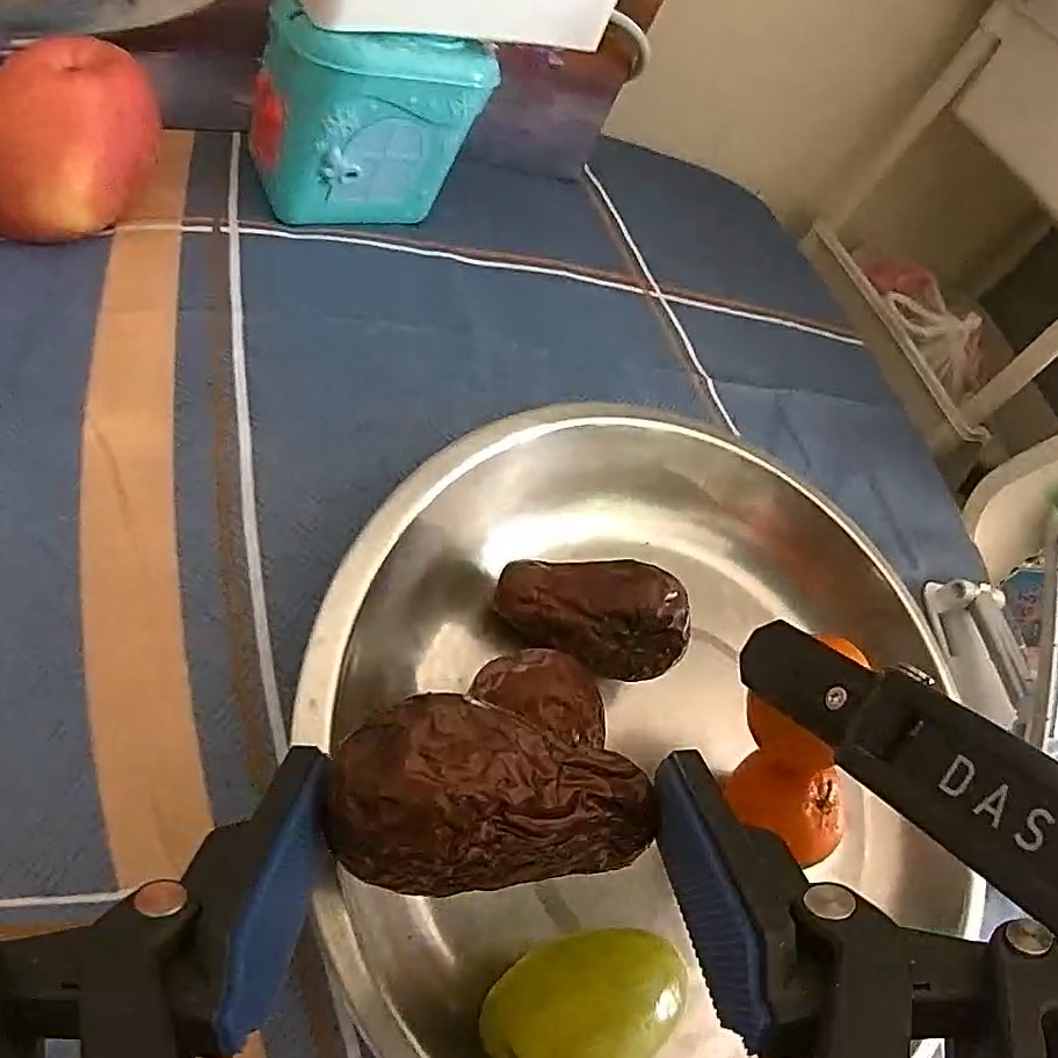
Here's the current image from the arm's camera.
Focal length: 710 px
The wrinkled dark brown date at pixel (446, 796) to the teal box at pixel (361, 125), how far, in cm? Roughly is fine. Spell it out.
Twenty-two centimetres.
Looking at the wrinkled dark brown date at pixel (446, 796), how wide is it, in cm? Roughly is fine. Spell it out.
Three centimetres.
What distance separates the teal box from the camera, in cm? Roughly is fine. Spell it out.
Twenty-one centimetres.
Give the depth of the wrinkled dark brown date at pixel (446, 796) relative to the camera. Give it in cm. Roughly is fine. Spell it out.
Ten centimetres.
